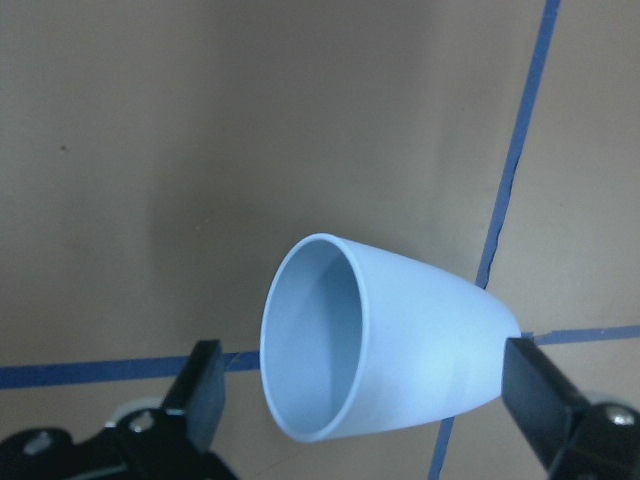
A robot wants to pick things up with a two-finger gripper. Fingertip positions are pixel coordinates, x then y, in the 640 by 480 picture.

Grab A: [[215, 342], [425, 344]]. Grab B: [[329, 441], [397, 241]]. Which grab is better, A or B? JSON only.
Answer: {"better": "B", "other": "finger_hits_object"}

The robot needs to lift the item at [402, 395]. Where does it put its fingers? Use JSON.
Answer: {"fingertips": [[334, 442], [401, 240]]}

